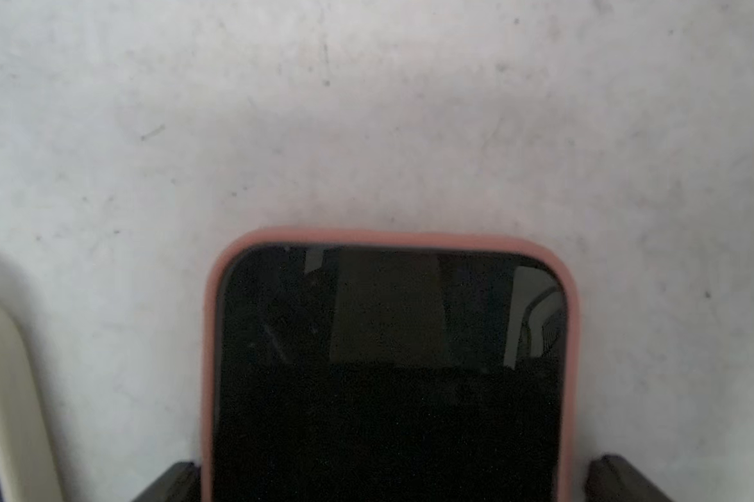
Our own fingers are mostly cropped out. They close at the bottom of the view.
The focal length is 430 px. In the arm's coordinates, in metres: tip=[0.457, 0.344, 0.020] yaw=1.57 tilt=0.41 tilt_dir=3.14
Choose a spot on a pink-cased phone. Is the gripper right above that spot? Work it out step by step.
Pink-cased phone: pixel (394, 239)
Going straight down, the gripper lands at: (396, 485)
Offset right in the image: about -0.001 m
Offset up in the image: about 0.052 m
Image right, in the arm's axes = (cos(yaw), sin(yaw)) = (cos(1.57), sin(1.57)) = (0.001, 1.000)
Image up, in the arm's axes = (-sin(yaw), cos(yaw)) = (-1.000, 0.001)
Move = offset right * image right + offset up * image up = -0.001 * (0.001, 1.000) + 0.052 * (-1.000, 0.001) = (-0.052, -0.001) m
Goal = tip + move = (0.457, 0.344) + (-0.052, -0.001) = (0.405, 0.343) m
Distance to move = sqrt((-0.052)^2 + (-0.001)^2) = 0.052 m
Lined up (within 0.02 m)? 0.052 >= 0.02, so no
